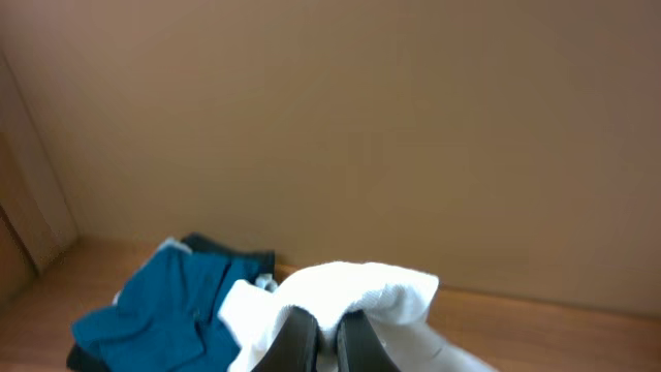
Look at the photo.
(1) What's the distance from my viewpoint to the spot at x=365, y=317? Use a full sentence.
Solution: The spot at x=365, y=317 is at a depth of 7.5 cm.
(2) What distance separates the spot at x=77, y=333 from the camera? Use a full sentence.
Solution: Seen from the camera, the spot at x=77, y=333 lies at a depth of 45.2 cm.
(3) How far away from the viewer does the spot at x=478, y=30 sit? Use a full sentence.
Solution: In camera coordinates, the spot at x=478, y=30 has a depth of 42.3 cm.
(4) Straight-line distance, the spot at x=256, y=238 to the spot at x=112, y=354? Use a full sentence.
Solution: The spot at x=256, y=238 and the spot at x=112, y=354 sit about 30.5 cm from each other.
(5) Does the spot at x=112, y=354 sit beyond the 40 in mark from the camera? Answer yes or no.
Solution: No
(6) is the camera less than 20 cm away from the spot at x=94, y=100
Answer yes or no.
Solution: No
